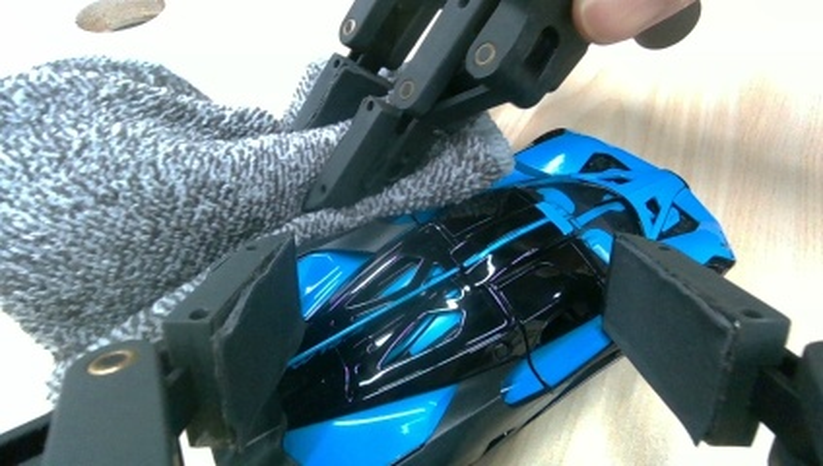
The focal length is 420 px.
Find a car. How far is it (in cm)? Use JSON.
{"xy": [455, 336], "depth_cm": 9.1}
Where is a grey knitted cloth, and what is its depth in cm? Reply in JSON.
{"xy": [152, 175], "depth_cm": 9.9}
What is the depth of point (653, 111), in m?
0.184
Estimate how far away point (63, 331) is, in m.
0.099
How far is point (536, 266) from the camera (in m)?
0.097
